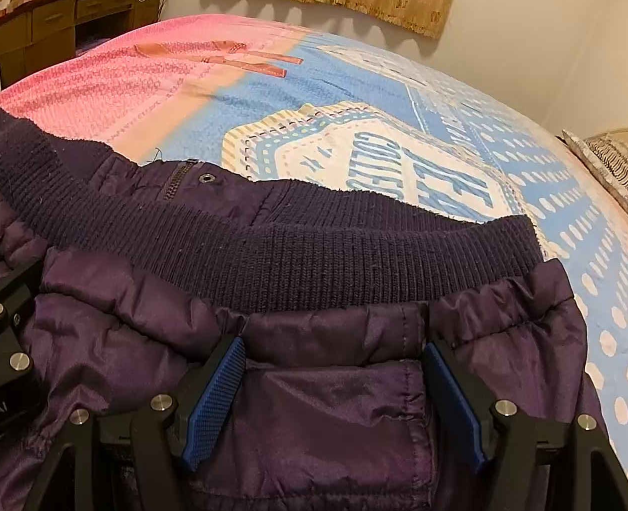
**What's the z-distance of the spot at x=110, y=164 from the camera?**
15.3 centimeters.

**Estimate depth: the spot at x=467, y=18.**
119.8 centimeters.

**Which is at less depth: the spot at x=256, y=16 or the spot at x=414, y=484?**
The spot at x=414, y=484.

